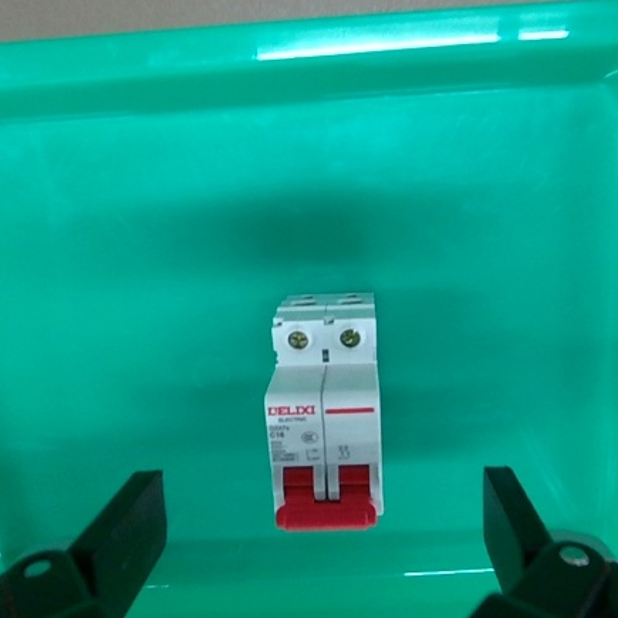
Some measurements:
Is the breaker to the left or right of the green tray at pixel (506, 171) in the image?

Left.

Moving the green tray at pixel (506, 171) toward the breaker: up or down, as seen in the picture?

Down.

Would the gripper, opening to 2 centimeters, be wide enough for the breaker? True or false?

False.

